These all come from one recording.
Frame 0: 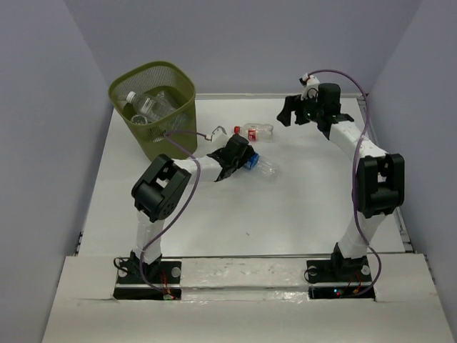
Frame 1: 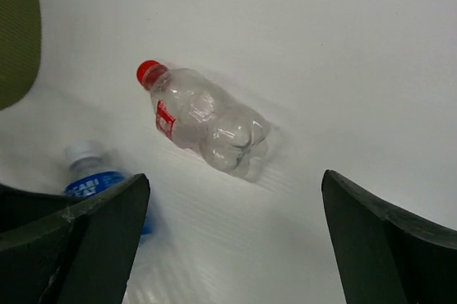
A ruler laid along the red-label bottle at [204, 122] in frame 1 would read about 15cm.
